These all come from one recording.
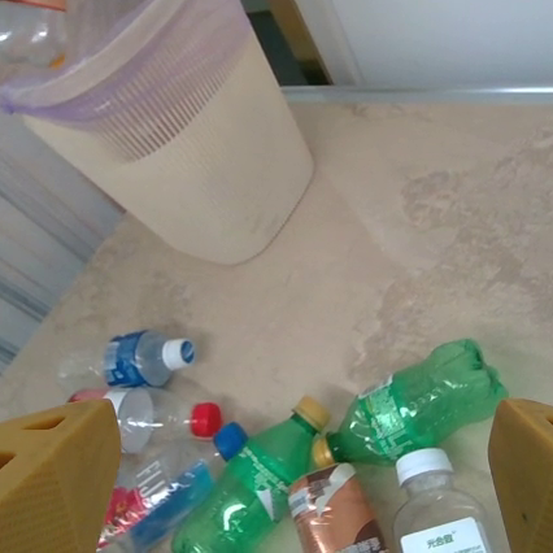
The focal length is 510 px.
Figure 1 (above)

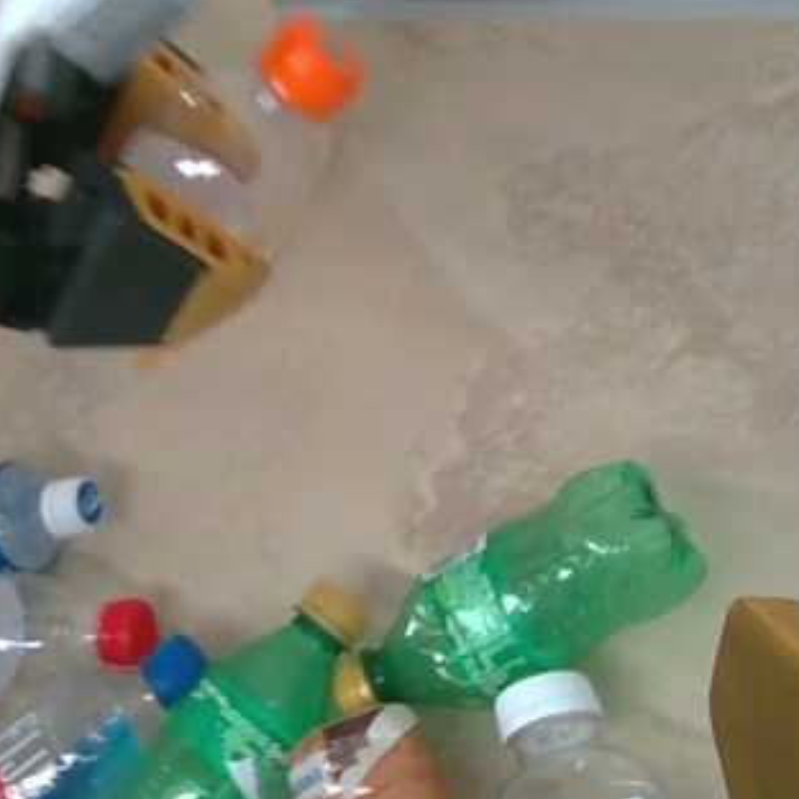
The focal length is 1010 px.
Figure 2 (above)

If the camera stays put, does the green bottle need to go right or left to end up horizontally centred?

Left.

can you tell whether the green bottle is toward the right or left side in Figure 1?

Right.

